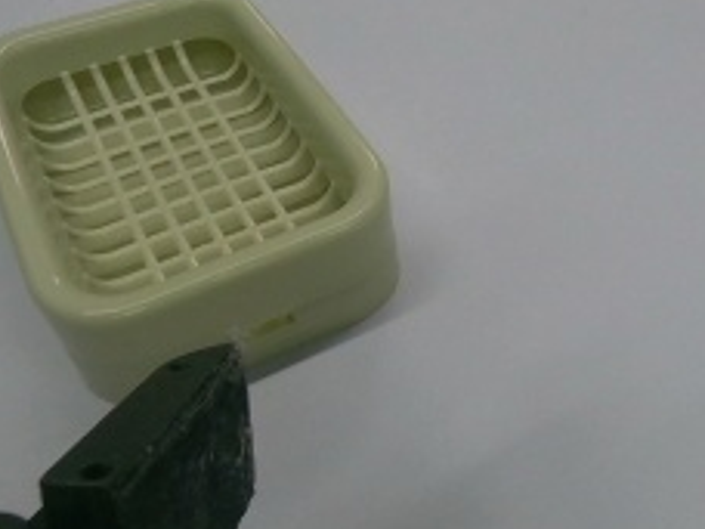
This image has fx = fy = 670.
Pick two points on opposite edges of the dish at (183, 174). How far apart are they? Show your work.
Actual size ≈ 8.3 cm
Edges: (18, 242), (355, 130)
Apparent size = √((355 − 18)² + (242 − 130)²) = 355 px
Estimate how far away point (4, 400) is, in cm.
16.2
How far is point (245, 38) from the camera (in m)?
0.202
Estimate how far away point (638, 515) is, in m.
0.148
